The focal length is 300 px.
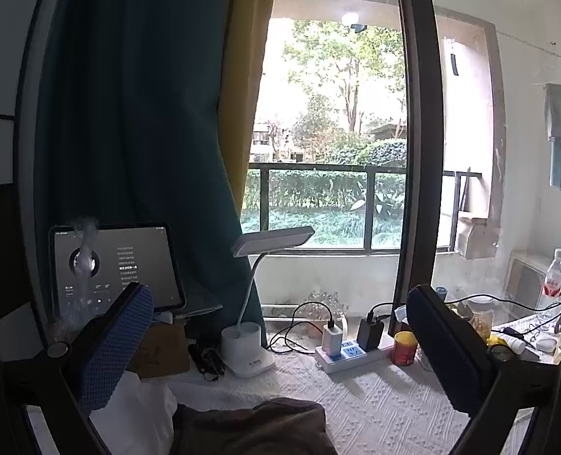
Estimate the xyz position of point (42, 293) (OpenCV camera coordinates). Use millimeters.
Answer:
(-446, 138, 431)

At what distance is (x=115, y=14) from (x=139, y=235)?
423mm

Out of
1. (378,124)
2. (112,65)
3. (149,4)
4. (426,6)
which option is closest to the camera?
(149,4)

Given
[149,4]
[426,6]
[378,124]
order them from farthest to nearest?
[378,124] → [426,6] → [149,4]

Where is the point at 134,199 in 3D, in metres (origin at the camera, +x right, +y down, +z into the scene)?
(-0.271, -0.048, 0.514)

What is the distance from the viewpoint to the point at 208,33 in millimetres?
392

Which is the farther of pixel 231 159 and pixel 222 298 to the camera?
pixel 222 298

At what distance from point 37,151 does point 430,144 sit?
0.816 metres

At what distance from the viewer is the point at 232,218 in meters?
0.518

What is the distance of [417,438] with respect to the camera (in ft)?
1.188

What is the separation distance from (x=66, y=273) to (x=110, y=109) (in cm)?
29.7

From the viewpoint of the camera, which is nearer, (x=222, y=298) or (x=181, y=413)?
(x=181, y=413)

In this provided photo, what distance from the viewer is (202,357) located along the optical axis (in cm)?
55.4

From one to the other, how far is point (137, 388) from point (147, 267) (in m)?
0.218

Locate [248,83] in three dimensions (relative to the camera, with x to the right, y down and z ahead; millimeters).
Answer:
(-54, -243, 469)

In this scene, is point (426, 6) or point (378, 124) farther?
point (378, 124)

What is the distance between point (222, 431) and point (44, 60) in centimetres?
71.2

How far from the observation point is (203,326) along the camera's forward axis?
0.598m

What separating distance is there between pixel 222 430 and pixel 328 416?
0.586ft

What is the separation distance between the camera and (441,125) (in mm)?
600

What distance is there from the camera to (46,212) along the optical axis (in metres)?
0.448

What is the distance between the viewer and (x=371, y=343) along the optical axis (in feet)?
1.961

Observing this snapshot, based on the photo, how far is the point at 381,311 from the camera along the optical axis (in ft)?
2.085
